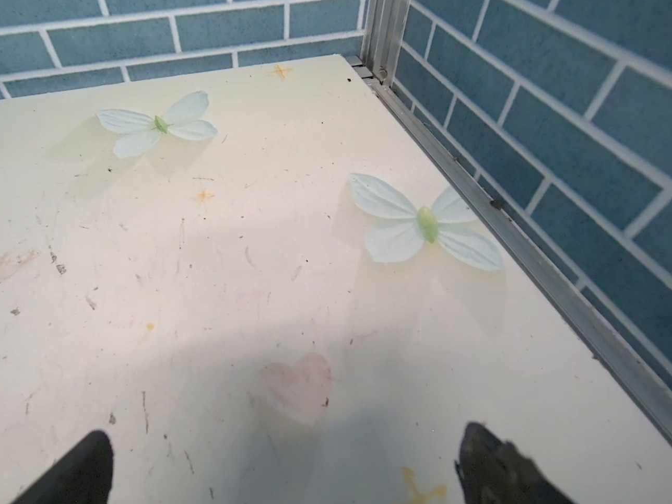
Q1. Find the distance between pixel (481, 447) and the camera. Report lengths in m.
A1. 0.088

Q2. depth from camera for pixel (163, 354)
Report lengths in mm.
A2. 175

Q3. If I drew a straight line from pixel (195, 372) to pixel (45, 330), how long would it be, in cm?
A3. 8.8

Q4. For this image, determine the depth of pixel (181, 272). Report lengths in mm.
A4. 207

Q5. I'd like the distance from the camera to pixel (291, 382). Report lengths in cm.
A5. 17.9

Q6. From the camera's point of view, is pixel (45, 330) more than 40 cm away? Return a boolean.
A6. False

